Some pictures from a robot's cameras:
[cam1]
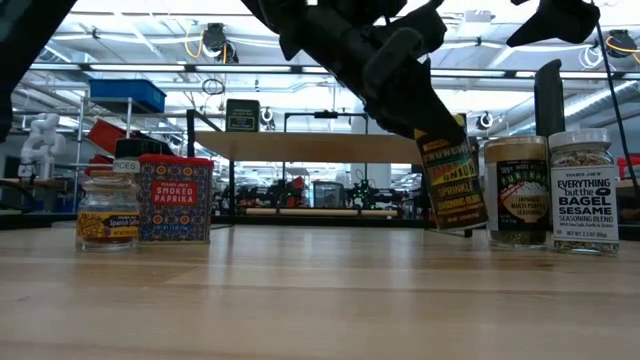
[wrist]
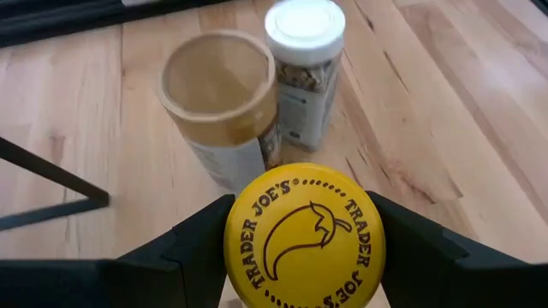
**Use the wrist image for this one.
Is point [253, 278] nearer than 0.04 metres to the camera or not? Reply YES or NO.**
NO.

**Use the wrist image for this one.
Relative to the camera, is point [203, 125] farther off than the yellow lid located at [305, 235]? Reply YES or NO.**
YES.

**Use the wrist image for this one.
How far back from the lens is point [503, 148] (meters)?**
Its depth is about 0.225 metres.

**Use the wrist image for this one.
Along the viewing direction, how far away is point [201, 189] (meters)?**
About 0.225 metres.

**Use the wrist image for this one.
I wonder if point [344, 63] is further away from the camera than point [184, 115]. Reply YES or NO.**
YES.

